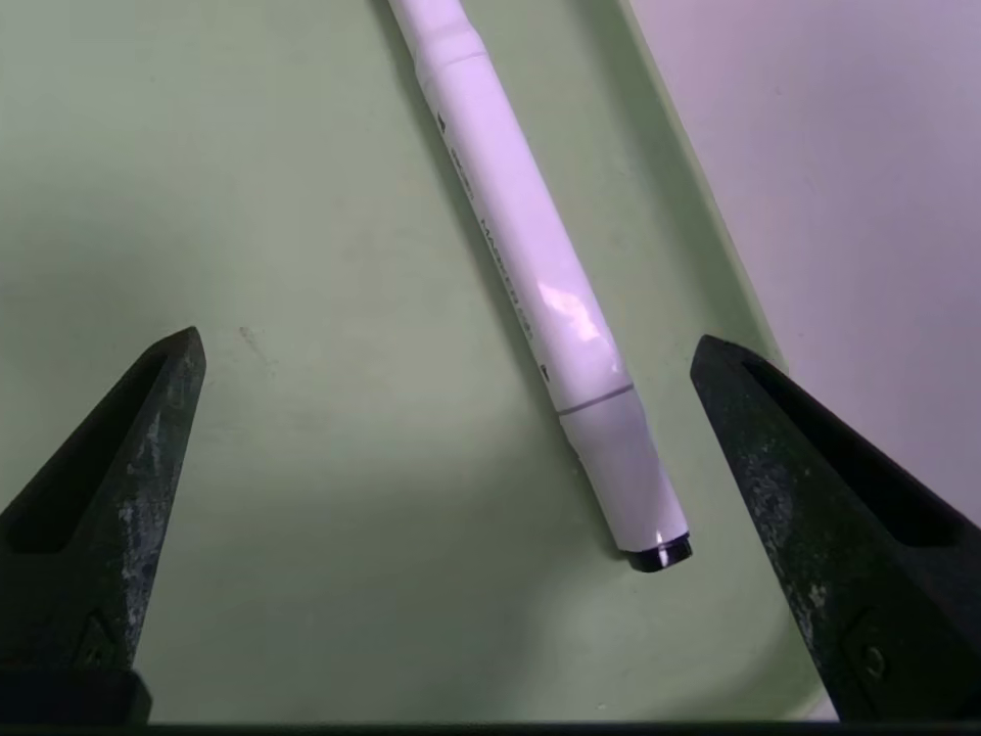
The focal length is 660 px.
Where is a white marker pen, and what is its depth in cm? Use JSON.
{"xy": [528, 275], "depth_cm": 14.2}
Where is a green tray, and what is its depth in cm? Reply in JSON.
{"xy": [50, 205], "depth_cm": 15.0}
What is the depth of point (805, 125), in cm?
17.1
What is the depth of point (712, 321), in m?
0.158
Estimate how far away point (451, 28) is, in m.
0.149
